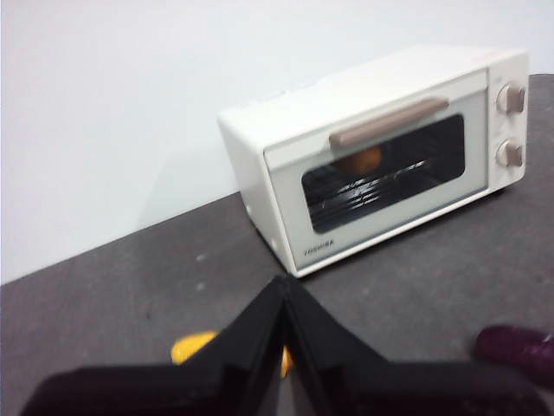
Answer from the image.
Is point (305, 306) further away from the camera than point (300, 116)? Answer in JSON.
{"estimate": false}
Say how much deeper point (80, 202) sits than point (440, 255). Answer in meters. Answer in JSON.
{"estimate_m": 0.221}
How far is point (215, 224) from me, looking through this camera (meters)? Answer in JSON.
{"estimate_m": 0.719}
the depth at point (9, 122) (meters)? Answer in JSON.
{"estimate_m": 0.636}
